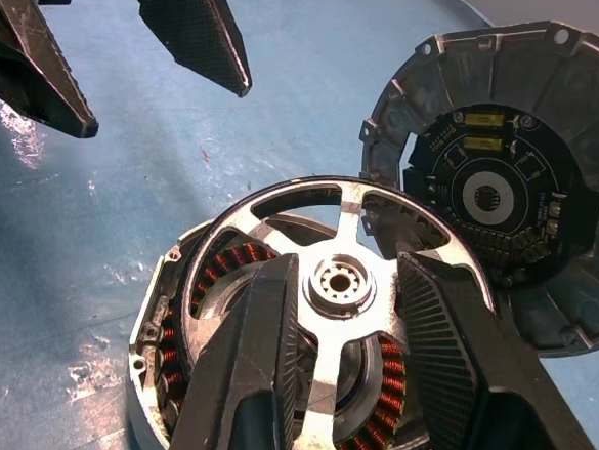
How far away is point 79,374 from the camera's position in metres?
0.125

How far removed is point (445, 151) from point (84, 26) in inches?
9.00

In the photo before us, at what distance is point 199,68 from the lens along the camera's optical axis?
0.439 ft

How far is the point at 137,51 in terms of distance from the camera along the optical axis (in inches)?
9.46

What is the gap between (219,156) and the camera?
210mm

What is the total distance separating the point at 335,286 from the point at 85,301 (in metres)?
0.093

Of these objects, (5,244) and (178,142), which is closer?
(5,244)

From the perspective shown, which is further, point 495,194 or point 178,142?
point 178,142

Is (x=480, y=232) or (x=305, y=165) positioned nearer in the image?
(x=480, y=232)

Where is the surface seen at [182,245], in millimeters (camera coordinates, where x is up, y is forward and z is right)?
(-6, 118, -34)

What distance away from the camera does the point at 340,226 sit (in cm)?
11.1

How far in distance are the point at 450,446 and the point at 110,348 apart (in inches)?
4.30

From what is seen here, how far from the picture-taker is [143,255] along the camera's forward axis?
159 millimetres

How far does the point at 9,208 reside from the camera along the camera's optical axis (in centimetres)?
15.2

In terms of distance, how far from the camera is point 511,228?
11.2 cm

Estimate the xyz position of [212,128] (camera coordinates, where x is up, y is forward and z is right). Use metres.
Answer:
(0.053, 0.221, -0.048)

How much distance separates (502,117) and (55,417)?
14.9 centimetres
